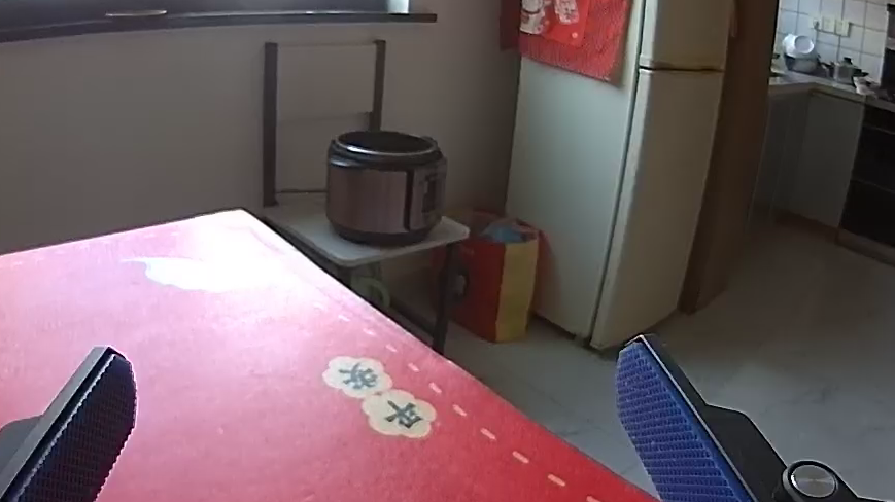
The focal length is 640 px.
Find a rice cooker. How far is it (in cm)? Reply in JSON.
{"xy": [388, 181], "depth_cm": 138.2}
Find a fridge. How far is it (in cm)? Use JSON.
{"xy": [612, 163], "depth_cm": 166.6}
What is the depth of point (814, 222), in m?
2.782
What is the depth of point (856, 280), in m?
2.262
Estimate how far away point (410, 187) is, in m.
1.398
